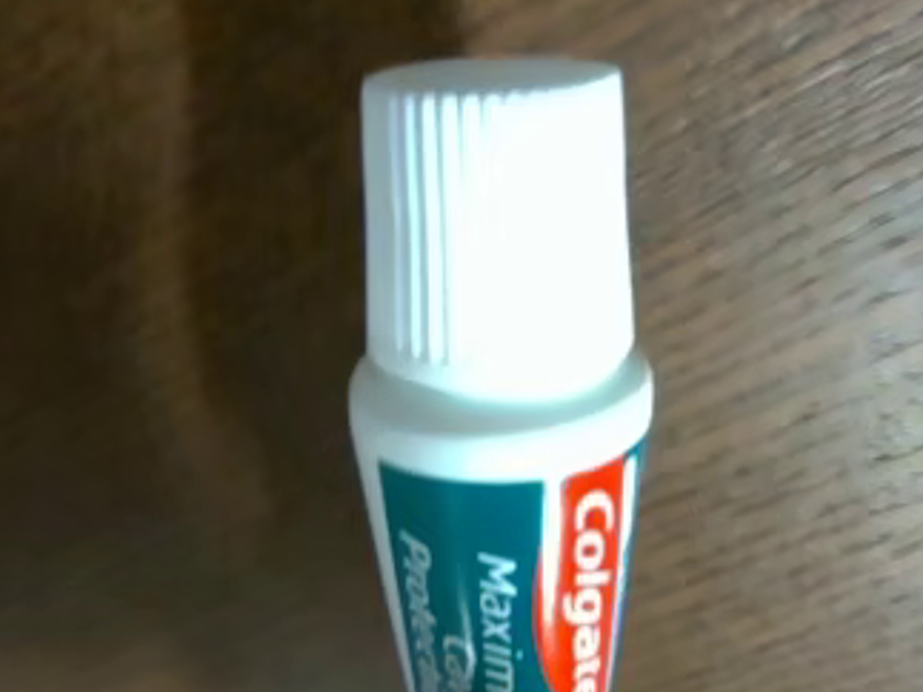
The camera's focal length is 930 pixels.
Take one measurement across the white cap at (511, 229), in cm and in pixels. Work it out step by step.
Actual size ≈ 1.7 cm
Opposite edges: (368, 232), (628, 227)
Size in pixels = √((628 − 368)² + (232 − 227)²) = 260 px
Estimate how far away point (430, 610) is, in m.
0.066
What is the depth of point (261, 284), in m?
0.078
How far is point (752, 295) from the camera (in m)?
0.080
